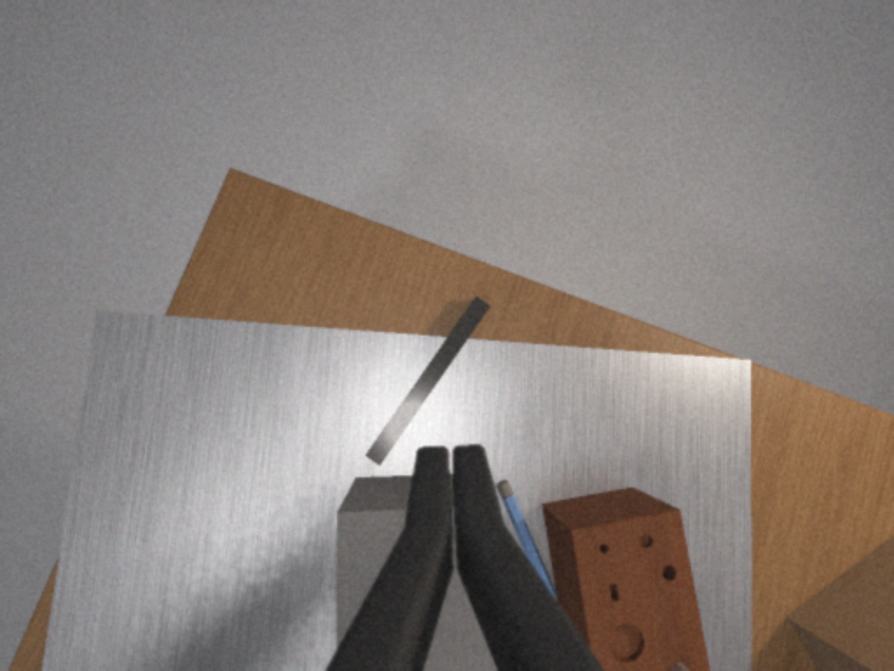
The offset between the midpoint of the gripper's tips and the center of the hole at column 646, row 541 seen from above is 135 millimetres.
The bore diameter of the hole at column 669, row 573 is 8 millimetres.
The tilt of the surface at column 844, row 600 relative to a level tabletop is 90°.
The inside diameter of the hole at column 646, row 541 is 8 millimetres.
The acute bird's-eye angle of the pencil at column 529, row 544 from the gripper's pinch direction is 68°.
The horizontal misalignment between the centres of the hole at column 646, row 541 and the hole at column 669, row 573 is 21 millimetres.
